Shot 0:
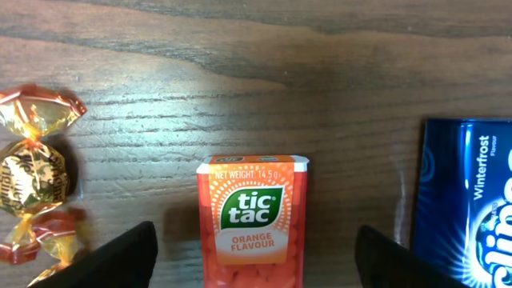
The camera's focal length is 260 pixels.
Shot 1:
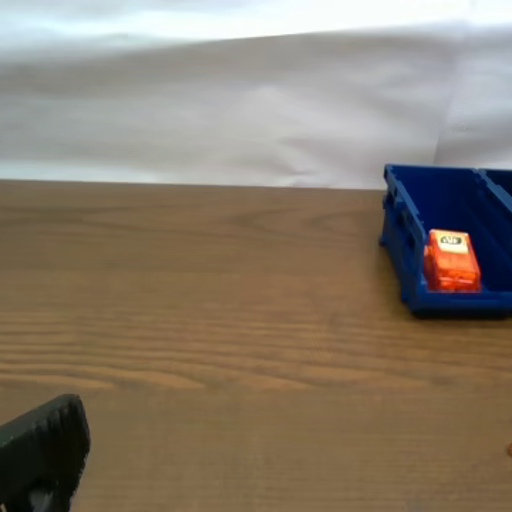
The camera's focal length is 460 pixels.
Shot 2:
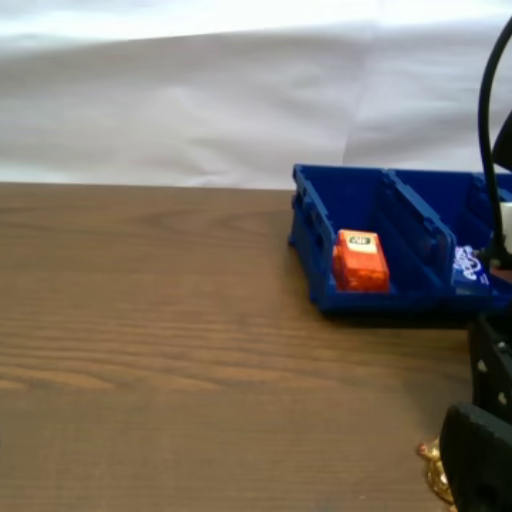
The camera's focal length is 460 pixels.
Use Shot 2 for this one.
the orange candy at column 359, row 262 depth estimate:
39.2 cm.
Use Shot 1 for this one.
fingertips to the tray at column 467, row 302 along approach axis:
25.5 cm.
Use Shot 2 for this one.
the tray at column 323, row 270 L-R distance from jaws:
7.7 cm right.
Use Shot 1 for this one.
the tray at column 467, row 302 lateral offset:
11.9 cm right.
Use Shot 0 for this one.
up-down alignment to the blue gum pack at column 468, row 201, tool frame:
2.1 cm up.
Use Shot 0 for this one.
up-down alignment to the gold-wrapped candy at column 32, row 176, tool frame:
2.6 cm up.
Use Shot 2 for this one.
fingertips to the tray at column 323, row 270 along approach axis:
27.2 cm.
